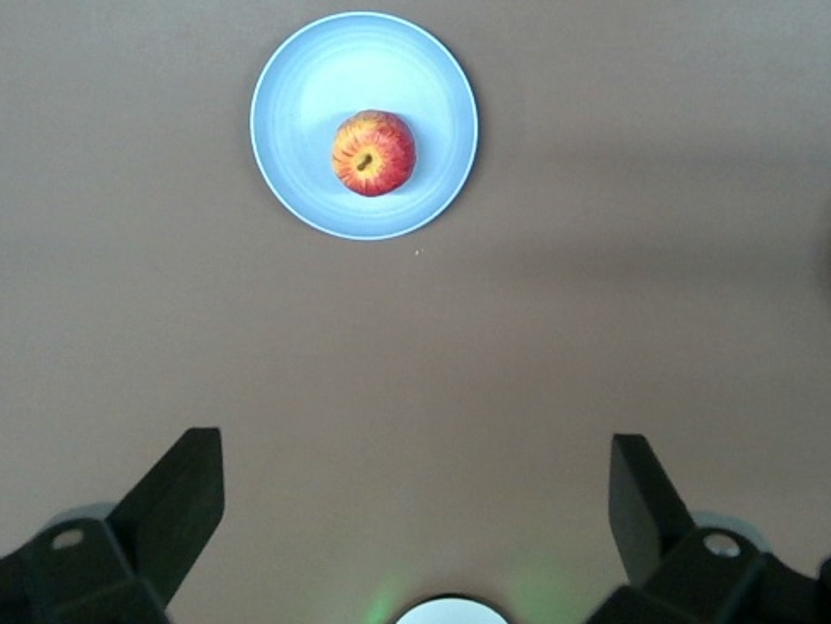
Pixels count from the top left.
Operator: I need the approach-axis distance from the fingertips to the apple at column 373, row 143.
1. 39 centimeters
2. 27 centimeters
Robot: 1. 39 centimeters
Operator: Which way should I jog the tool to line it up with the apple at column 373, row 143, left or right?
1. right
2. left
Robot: 2. left
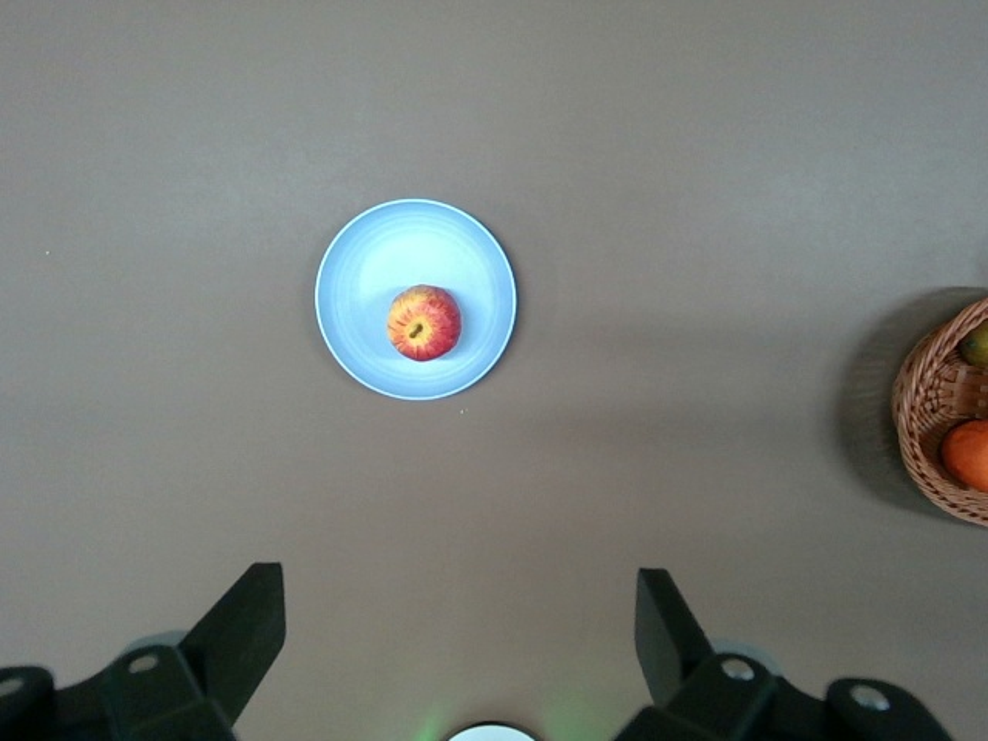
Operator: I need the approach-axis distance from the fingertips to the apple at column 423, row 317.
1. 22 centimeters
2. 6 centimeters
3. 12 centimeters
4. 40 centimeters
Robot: 4. 40 centimeters
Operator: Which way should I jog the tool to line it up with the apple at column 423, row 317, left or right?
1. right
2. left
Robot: 2. left
